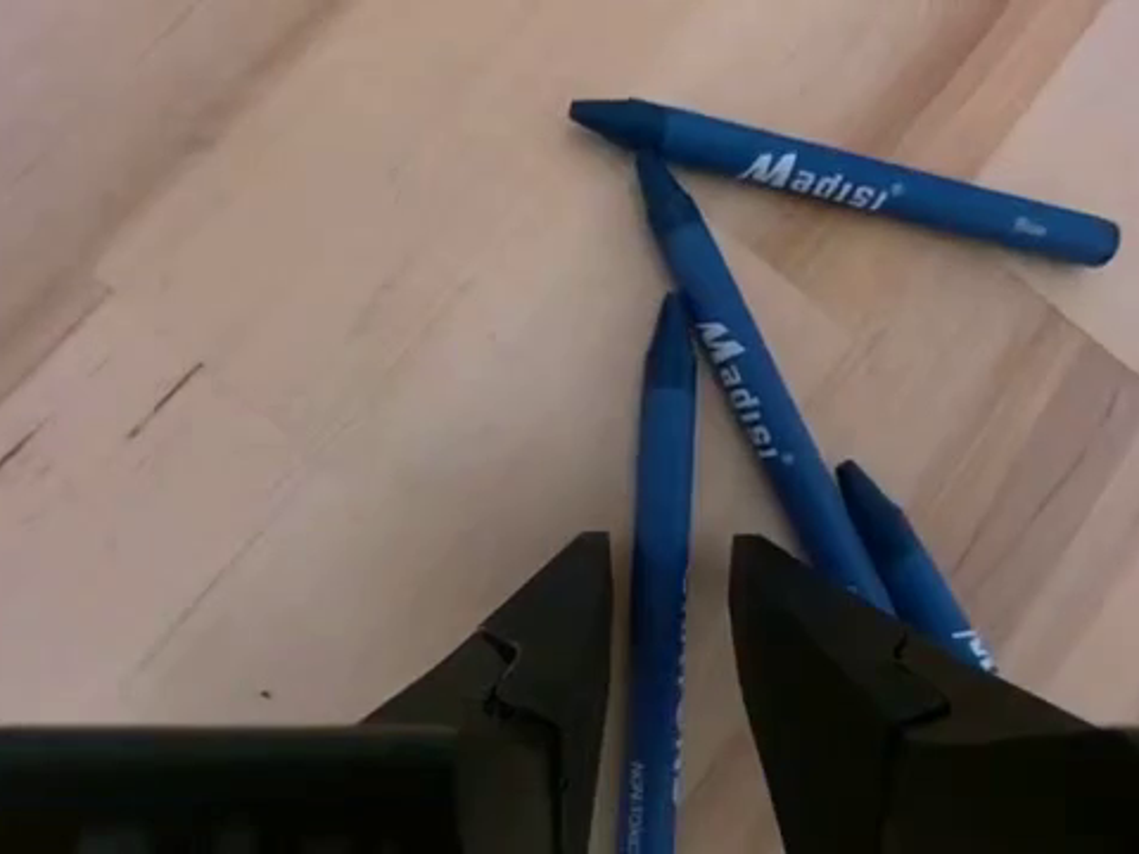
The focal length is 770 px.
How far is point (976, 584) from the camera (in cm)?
11.4
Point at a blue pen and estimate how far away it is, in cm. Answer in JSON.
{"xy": [708, 143], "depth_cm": 11.2}
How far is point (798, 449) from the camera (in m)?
0.11
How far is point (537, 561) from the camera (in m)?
0.11
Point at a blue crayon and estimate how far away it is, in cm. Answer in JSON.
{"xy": [665, 449], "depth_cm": 10.7}
